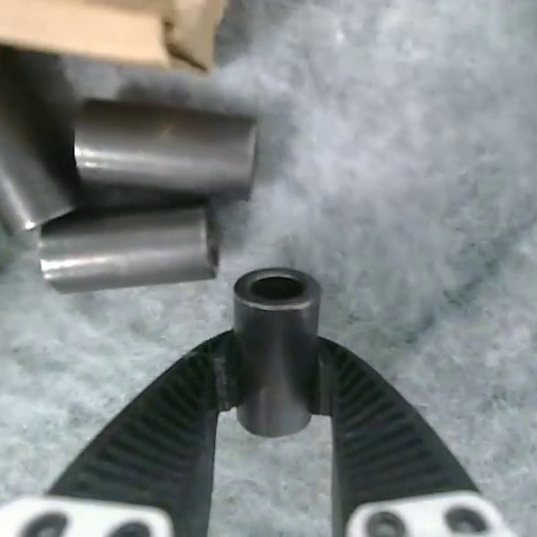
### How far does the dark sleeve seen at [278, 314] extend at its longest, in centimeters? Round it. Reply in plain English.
My estimate is 4 centimeters.

